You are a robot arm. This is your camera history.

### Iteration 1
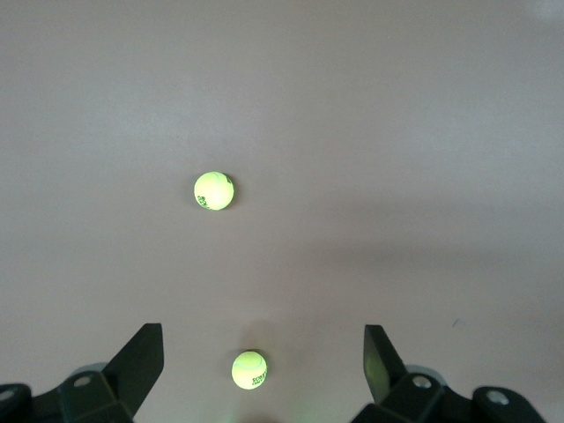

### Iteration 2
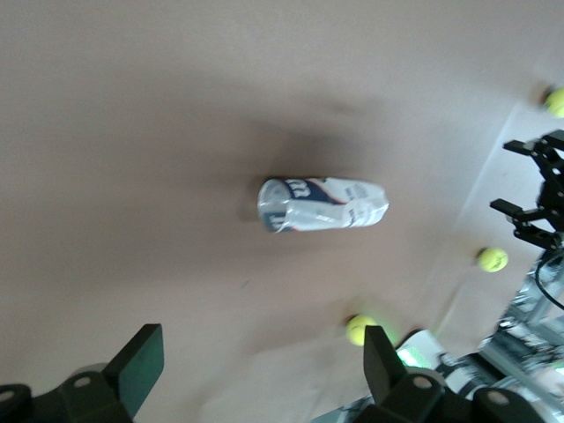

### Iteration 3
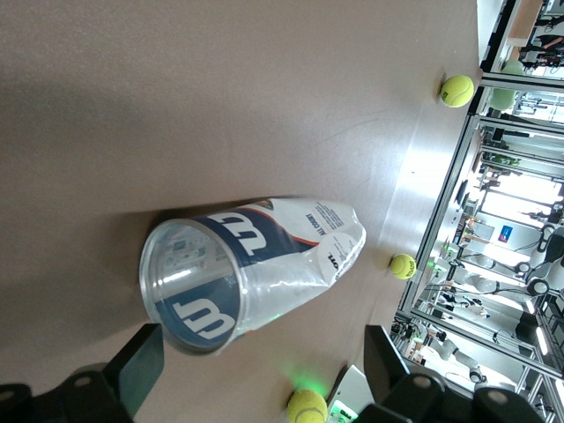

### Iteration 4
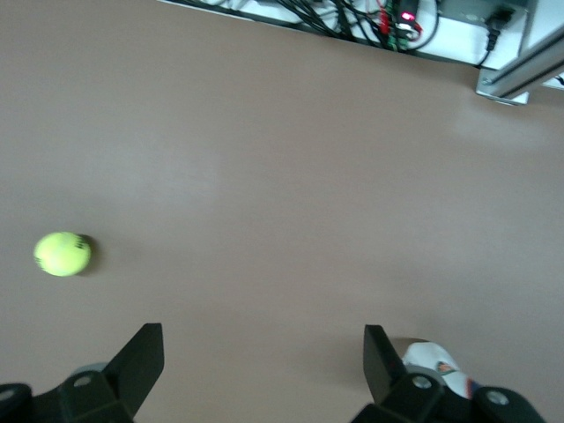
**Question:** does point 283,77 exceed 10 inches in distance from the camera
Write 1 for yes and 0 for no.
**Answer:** 1

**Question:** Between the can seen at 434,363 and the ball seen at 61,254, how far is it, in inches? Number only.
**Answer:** 22.3

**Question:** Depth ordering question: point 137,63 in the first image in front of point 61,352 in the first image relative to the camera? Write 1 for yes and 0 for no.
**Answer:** 1

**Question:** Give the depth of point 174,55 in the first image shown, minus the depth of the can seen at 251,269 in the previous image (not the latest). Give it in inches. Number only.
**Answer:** 16.3

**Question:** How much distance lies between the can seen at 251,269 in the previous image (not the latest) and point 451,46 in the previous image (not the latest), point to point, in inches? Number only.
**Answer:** 30.5

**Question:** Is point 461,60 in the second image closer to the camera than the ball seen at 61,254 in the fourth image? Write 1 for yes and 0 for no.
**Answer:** 0

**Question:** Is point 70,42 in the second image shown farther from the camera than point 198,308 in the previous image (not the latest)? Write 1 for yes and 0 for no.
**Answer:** 1

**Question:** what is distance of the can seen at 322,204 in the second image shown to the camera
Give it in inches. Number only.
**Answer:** 19.7

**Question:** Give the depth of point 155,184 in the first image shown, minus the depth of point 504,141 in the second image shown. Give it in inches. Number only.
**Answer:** -7.4

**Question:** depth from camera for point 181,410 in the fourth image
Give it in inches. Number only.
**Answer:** 21.9

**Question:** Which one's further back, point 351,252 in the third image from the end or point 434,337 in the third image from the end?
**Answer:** point 434,337 in the third image from the end

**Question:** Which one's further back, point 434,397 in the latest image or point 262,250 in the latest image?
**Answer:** point 262,250 in the latest image

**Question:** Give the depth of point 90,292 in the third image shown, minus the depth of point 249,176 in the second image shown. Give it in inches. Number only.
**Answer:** -12.1

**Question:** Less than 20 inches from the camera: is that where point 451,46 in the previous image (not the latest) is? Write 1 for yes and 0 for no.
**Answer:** 0

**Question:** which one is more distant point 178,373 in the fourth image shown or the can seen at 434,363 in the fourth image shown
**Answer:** point 178,373 in the fourth image shown

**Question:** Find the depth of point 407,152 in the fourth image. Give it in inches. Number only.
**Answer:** 21.6

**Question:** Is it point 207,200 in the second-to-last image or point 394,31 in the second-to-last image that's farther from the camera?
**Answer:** point 394,31 in the second-to-last image

